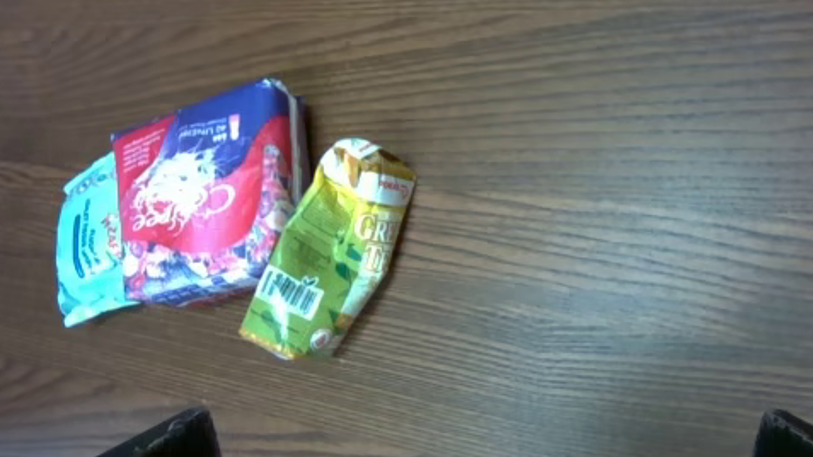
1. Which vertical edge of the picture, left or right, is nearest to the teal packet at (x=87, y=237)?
Left.
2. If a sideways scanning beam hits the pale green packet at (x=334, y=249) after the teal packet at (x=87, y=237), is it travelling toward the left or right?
Right.
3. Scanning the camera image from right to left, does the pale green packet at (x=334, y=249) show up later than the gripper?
Yes.
